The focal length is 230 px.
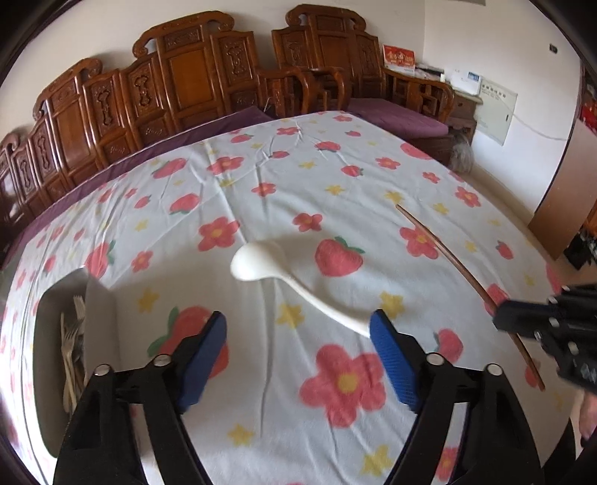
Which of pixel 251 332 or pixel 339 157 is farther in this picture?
pixel 339 157

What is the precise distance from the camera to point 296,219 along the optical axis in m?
0.274

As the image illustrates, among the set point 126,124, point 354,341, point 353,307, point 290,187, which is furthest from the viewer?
point 126,124

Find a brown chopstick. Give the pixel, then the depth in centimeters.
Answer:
(446, 251), 23.2 centimeters

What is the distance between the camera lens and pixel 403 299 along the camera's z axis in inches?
7.85

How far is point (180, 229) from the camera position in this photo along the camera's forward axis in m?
0.275

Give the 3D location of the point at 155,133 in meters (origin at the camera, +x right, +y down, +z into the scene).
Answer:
(-0.707, -0.598, 0.858)

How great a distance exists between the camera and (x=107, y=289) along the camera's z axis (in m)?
0.197

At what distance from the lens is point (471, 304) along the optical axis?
0.613 ft

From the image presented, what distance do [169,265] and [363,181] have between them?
0.947 ft

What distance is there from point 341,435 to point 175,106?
1.265 m

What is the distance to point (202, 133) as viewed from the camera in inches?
31.76

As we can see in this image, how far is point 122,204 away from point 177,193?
0.440 ft

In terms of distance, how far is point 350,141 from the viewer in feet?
1.389

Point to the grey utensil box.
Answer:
(45, 336)

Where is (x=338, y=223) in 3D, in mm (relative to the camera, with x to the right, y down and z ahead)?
(48, -37, 268)

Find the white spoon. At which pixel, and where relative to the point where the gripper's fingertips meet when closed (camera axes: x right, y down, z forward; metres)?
(261, 265), offset (-0.033, -0.024, 0.080)

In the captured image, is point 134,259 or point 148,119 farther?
point 148,119

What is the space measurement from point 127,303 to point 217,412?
0.162m

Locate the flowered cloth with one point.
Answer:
(336, 168)

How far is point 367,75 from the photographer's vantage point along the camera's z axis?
1.058 m
